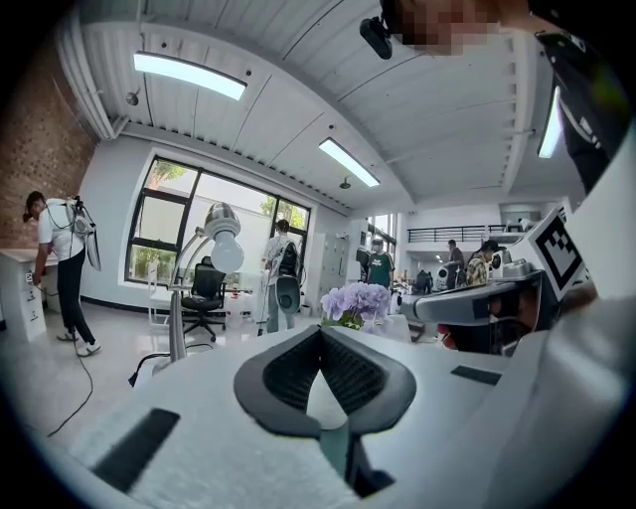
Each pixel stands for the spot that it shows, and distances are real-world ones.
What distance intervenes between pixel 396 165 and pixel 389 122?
2.914 ft

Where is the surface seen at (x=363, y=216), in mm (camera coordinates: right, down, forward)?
(1211, -1019, 3999)

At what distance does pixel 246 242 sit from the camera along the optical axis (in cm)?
286.3

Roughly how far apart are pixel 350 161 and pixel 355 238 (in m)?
3.062

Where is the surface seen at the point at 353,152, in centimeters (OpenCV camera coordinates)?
(52.4, -155.9, 204.4)

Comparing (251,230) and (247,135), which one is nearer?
(247,135)

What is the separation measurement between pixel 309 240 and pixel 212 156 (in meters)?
2.709

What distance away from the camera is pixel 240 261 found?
201mm

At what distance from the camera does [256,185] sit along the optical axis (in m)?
2.839

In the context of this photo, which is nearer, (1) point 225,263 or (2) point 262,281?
(1) point 225,263

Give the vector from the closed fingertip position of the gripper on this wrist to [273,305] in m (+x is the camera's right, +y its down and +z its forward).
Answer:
(-0.606, 0.639, 1.744)

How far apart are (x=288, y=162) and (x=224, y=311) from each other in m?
2.881

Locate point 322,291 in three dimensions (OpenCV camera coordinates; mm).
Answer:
(65, 859, 3234)

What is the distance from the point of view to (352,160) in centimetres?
175.9

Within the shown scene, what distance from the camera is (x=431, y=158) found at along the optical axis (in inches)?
68.54

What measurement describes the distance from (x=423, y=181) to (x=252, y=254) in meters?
3.684

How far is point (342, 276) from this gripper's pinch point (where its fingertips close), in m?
3.626

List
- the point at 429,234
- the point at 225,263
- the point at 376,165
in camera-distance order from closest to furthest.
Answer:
the point at 225,263 → the point at 376,165 → the point at 429,234

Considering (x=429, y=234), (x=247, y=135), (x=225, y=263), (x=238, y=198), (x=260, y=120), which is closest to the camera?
(x=225, y=263)

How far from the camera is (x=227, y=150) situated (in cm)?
210.8

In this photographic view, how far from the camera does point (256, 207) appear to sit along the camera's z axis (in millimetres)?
2967

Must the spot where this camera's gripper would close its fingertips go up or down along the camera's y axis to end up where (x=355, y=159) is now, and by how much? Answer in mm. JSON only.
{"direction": "up", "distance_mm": 1279}

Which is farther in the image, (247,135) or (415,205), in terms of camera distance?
(415,205)

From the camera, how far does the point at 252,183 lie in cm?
275.1

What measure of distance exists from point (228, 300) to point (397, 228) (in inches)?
212.83

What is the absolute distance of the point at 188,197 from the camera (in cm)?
203.1

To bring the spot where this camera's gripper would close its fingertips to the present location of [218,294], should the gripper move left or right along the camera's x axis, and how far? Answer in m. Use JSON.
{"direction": "left", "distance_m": 1.549}
